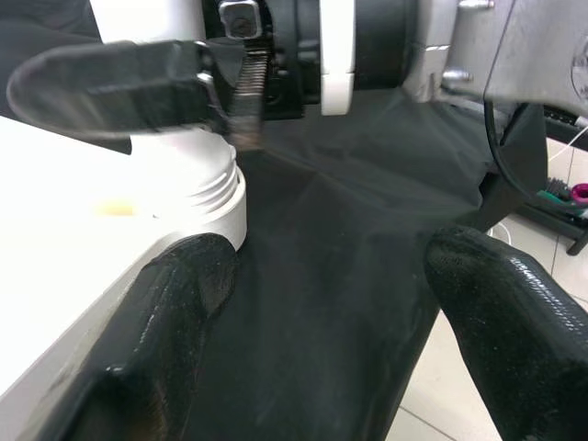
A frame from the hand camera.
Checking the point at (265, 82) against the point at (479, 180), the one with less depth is the point at (265, 82).
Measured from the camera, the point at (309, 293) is 204 millimetres away.
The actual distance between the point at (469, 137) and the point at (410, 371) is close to 221 millimetres.
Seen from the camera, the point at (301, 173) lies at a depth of 275 millimetres.
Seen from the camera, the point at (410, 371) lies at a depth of 187 millimetres.
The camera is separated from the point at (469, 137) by 322 millimetres.
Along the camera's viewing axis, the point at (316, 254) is 222 millimetres out.
